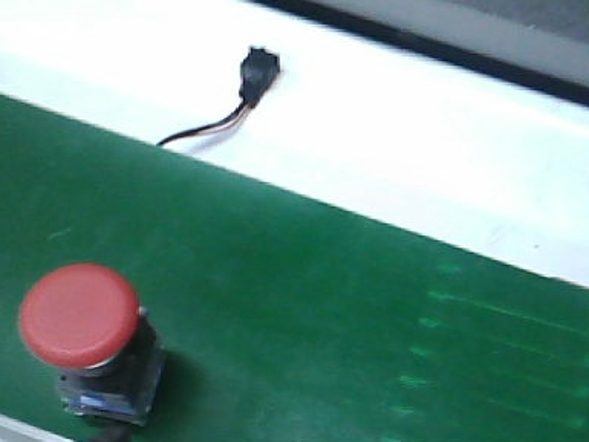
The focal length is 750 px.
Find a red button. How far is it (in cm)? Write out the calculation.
Location: (80, 314)
Opposite edges: (79, 263), (79, 367)
Span in pixels = 367 - 263 = 104 px
Real span ≈ 3.8 cm
Depth = focal length * real span / span in pixels = 750 * 3.8 / 104 = 27.4 cm
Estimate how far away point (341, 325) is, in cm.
33.9
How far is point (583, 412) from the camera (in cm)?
32.9
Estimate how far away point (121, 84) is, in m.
0.478
